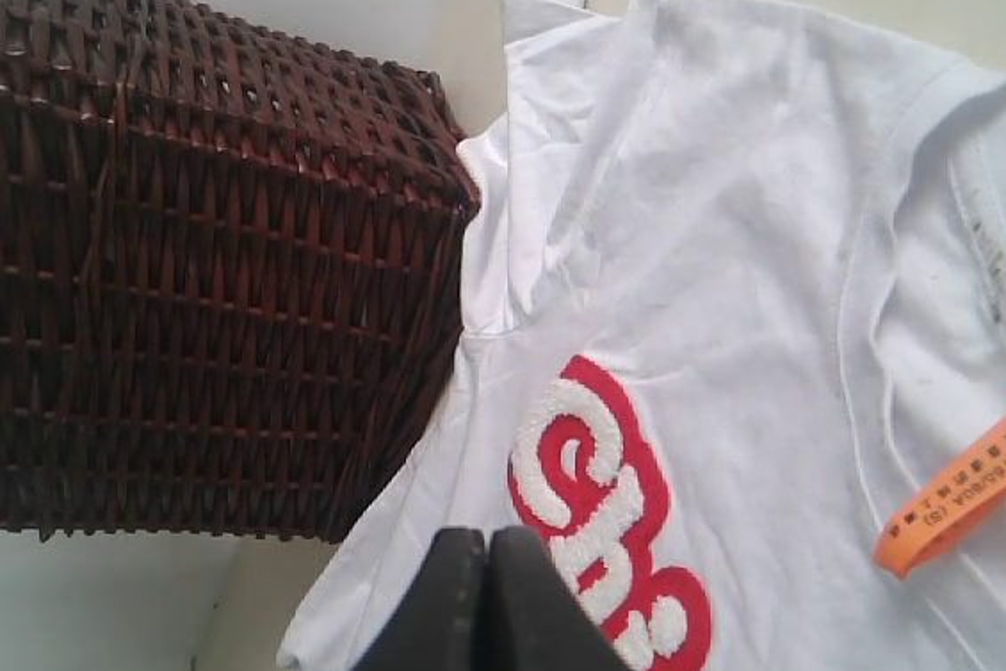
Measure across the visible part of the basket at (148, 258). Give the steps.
Real size ~ 32.5 cm
Edges: (191, 531), (197, 4)
Size in the image = sqrt((197 - 191)**2 + (531 - 4)**2) = 527 px
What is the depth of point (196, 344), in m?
0.47
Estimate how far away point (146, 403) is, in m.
0.48
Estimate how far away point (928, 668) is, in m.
0.22
